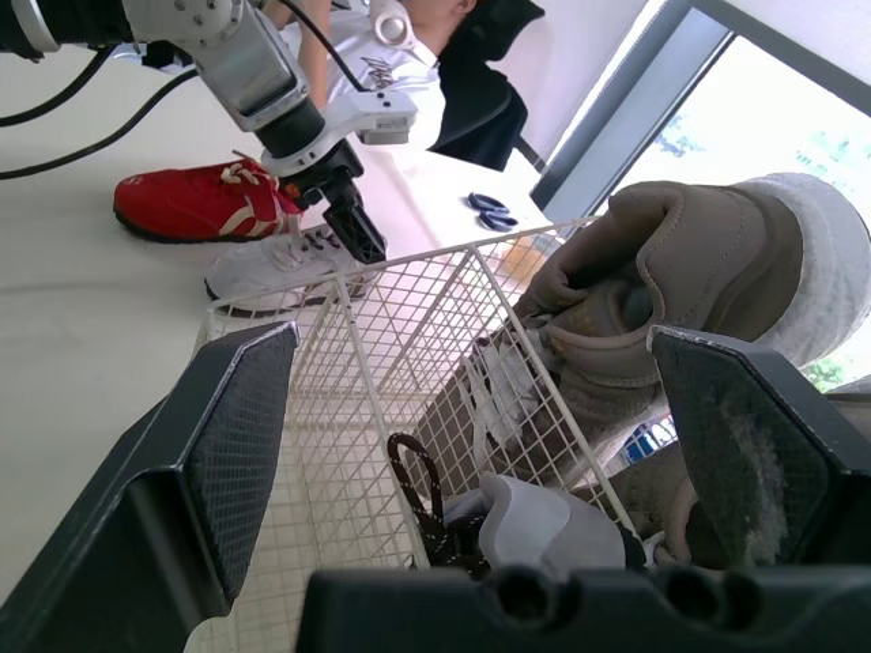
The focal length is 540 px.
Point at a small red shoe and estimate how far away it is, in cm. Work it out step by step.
Location: (232, 203)
Edge pixels: (202, 168), (212, 240)
Span in the image = sqrt((212 - 202)^2 + (240 - 168)^2) = 73 px
Real span: about 6.3 cm
Distance from the camera = focal length * real span / span in the image = 540 * 6.3 / 73 = 46.6 cm
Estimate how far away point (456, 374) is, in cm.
30.5
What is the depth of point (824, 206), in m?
0.197
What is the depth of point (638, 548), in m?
0.187
